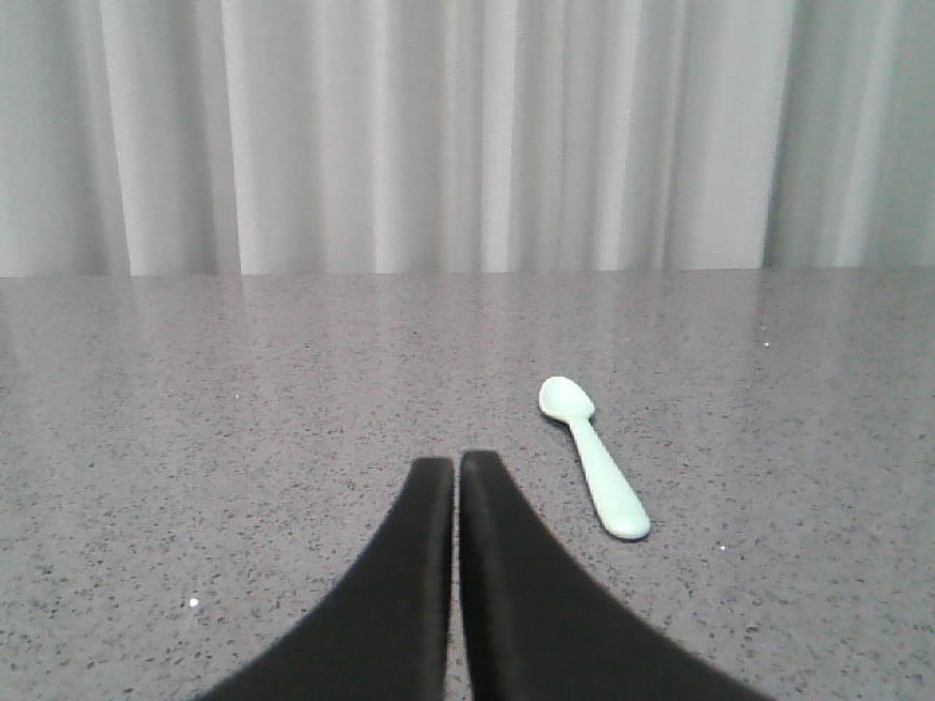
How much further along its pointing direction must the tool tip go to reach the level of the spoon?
11.4 in
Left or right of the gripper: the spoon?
right
